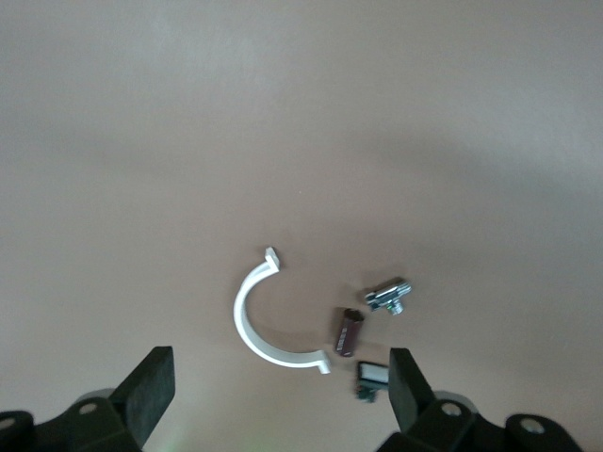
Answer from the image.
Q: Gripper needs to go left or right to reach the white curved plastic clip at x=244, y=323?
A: Left.
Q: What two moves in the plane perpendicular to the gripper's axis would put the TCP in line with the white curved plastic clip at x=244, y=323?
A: 7.4 cm to the left and 9.8 cm down.
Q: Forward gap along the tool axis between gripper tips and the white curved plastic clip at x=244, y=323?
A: About 33.6 cm.
